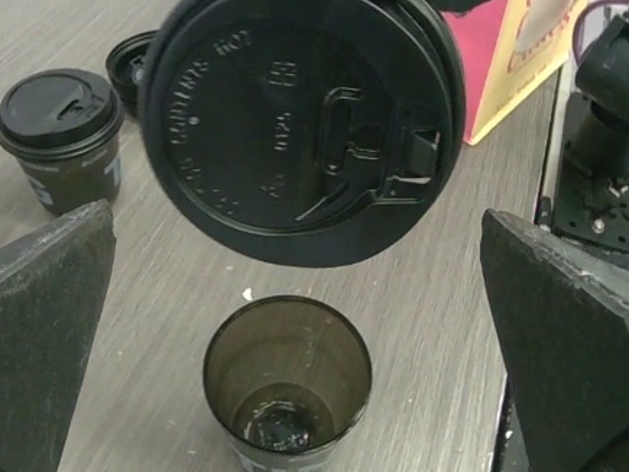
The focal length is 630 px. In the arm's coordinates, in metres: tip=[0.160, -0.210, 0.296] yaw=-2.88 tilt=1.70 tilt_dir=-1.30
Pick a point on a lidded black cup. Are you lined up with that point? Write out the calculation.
Lidded black cup: pixel (58, 135)
Where the gripper would land, going straight down: below the picture
Gap right in the picture ≈ -0.159 m
Gap up in the picture ≈ 0.218 m
Picture right, in the arm's axes = (cos(yaw), sin(yaw)) = (cos(-2.88), sin(-2.88)) = (-0.966, -0.259)
Picture up, in the arm's axes = (-sin(yaw), cos(yaw)) = (0.259, -0.966)
Move = gap right × picture right + gap up × picture up = -0.159 × (-0.966, -0.259) + 0.218 × (0.259, -0.966) = (0.210, -0.169) m
New position = tip + move = (0.160, -0.210) + (0.210, -0.169) = (0.370, -0.379) m
Length of the move = √(0.210² + (-0.169)²) = 0.270 m
Lined up (within 0.02 m)? 0.270 ≥ 0.02, so no
